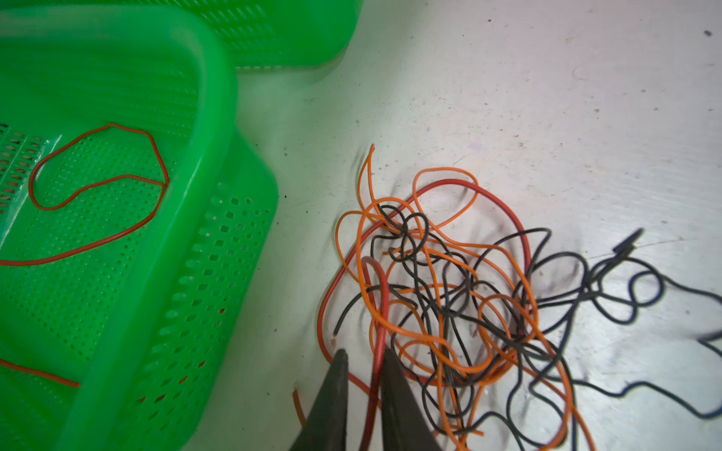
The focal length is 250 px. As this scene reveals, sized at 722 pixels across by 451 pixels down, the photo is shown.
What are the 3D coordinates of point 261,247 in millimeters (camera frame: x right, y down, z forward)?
(-72, 17, 177)

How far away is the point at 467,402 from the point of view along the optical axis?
0.439ft

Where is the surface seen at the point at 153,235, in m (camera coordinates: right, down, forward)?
(-0.074, 0.005, 0.089)

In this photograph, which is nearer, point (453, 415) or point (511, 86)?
point (453, 415)

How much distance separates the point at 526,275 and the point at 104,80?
0.305m

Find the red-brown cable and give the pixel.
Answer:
(111, 129)

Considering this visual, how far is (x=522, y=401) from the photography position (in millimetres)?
128

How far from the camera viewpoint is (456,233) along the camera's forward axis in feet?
0.508

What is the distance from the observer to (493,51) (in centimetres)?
17.6

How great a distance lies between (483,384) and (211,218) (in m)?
0.155

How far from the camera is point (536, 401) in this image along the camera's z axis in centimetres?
12.6

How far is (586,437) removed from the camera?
0.387ft

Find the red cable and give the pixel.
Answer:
[384,294]

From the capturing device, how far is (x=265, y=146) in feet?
0.692

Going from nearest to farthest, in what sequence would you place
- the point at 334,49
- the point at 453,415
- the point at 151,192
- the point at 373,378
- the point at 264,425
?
1. the point at 373,378
2. the point at 453,415
3. the point at 264,425
4. the point at 334,49
5. the point at 151,192

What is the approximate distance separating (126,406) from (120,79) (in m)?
0.187

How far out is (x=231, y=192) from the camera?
0.426 ft

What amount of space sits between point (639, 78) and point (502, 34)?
0.084 metres

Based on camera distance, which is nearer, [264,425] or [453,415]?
[453,415]
